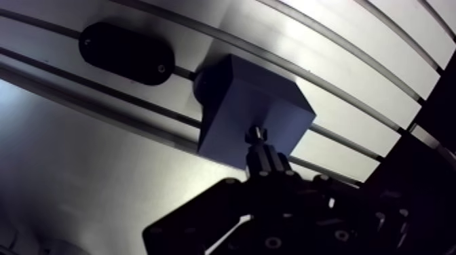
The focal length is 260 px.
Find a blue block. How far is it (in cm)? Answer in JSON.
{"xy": [248, 96], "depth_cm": 19.6}
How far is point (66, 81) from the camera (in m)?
0.261
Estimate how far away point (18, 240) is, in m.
0.429
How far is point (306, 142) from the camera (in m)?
0.299
